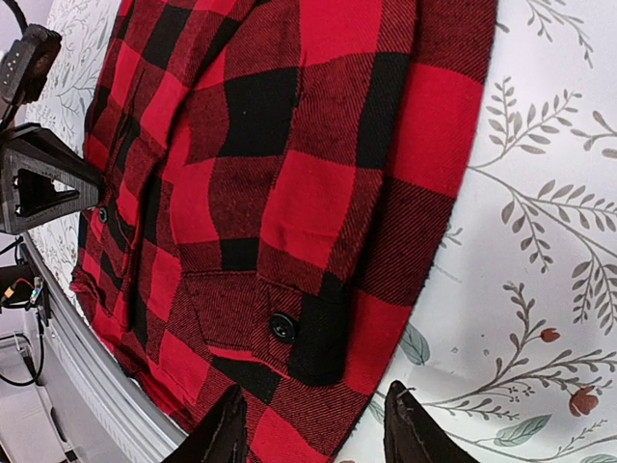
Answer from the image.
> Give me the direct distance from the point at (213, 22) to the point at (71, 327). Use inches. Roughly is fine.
15
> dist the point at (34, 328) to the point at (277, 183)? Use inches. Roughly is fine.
28
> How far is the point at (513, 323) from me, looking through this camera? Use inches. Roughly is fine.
4
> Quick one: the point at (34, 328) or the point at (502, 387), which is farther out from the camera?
point at (34, 328)
